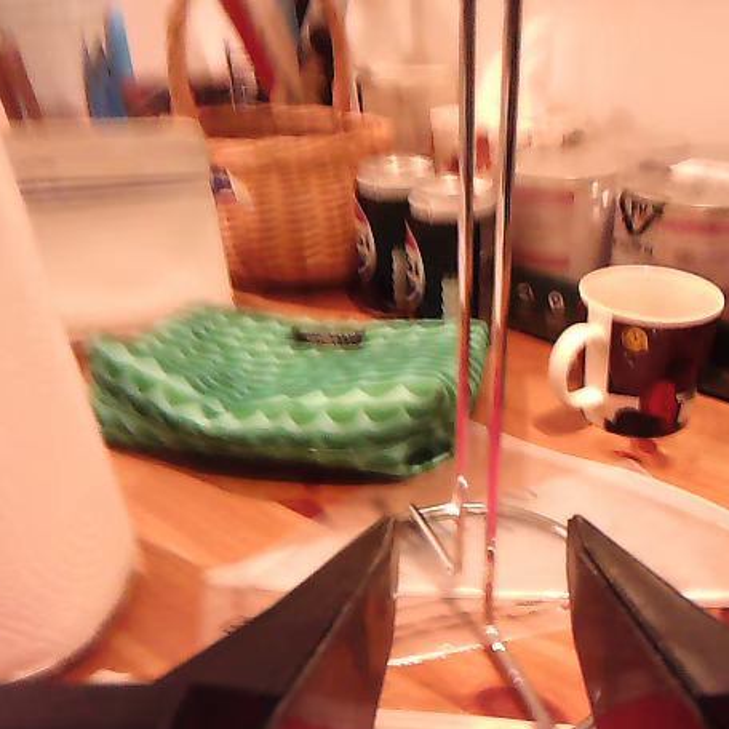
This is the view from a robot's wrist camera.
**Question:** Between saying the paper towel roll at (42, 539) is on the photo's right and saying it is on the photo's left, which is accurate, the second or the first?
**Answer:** The second.

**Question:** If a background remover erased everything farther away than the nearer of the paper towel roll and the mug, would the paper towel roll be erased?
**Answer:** No.

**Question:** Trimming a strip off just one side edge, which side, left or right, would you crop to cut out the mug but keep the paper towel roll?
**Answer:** Right.

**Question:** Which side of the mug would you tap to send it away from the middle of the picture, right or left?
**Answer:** Left.

